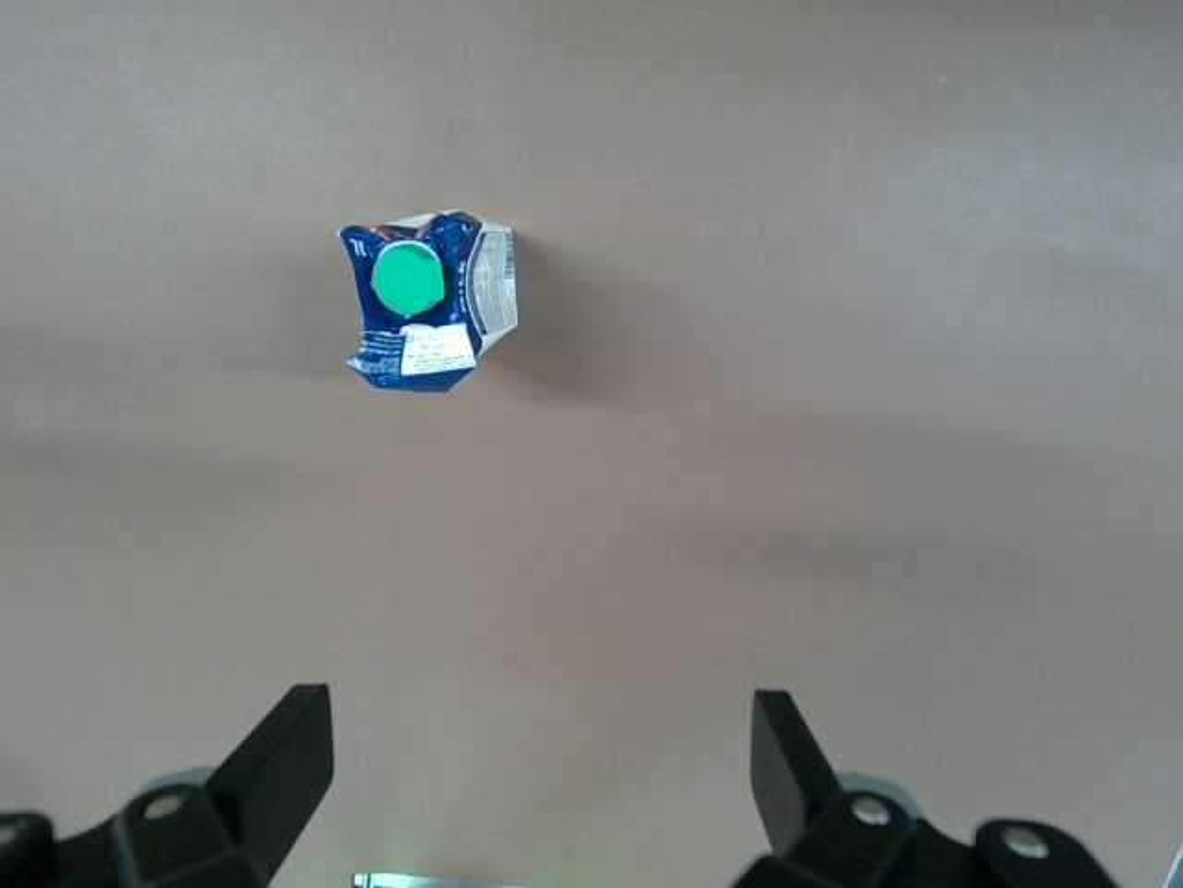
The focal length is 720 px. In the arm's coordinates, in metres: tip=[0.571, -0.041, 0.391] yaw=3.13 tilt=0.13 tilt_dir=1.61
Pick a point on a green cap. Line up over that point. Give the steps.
Green cap: at (409, 276)
Spot straight below the gripper: (573, 400)
Gap right in the picture ≈ -0.071 m
Gap up in the picture ≈ 0.094 m
Picture right, in the arm's axes = (cos(yaw), sin(yaw)) = (cos(3.13), sin(3.13)) = (-1.000, 0.012)
Picture up, in the arm's axes = (-sin(yaw), cos(yaw)) = (-0.012, -1.000)
Move = gap right × picture right + gap up × picture up = -0.071 × (-1.000, 0.012) + 0.094 × (-0.012, -1.000) = (0.070, -0.095) m
Target = tip + move = (0.571, -0.041) + (0.070, -0.095) = (0.641, -0.136) m
Distance to move = √(0.070² + (-0.095)²) = 0.118 m
Lined up before the move (within 0.02 m)? 0.118 ≥ 0.02, so no
